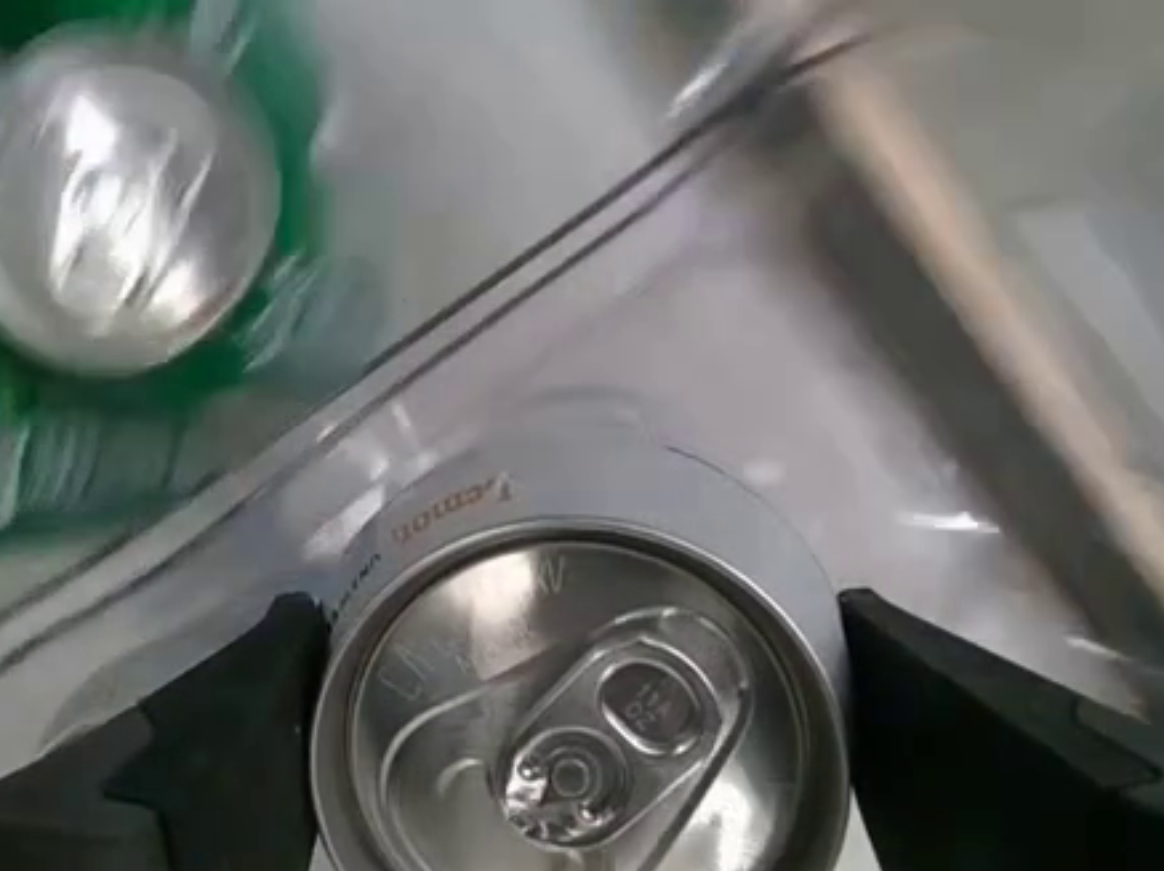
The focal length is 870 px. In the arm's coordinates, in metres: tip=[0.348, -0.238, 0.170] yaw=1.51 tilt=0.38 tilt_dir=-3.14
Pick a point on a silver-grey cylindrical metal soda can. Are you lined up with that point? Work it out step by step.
Silver-grey cylindrical metal soda can: at (574, 728)
Spot straight below the gripper: (581, 629)
Error right in the image ≈ -0.001 m
Error up in the image ≈ -0.010 m
Image right, in the arm's axes = (cos(yaw), sin(yaw)) = (cos(1.51), sin(1.51)) = (0.061, 0.998)
Image up, in the arm's axes = (-sin(yaw), cos(yaw)) = (-0.998, 0.061)
Move = error right × image right + error up × image up = -0.001 × (0.061, 0.998) + (-0.010) × (-0.998, 0.061) = (0.010, -0.002) m
Target = tip + move = (0.348, -0.238) + (0.010, -0.002) = (0.358, -0.240) m
Length of the move = √(0.010² + (-0.002)²) = 0.010 m
Lined up (within 0.02 m)? 0.010 < 0.02, so yes
